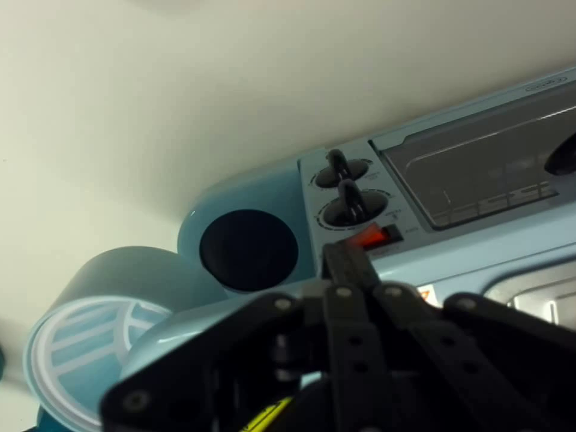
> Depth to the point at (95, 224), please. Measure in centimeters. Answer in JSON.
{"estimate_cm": 41.1}
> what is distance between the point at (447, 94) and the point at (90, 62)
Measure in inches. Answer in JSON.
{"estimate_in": 11.4}
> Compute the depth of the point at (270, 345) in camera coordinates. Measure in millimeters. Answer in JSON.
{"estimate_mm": 114}
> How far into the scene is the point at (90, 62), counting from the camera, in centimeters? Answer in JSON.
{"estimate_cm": 34.5}
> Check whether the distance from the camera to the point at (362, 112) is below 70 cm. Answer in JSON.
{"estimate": true}
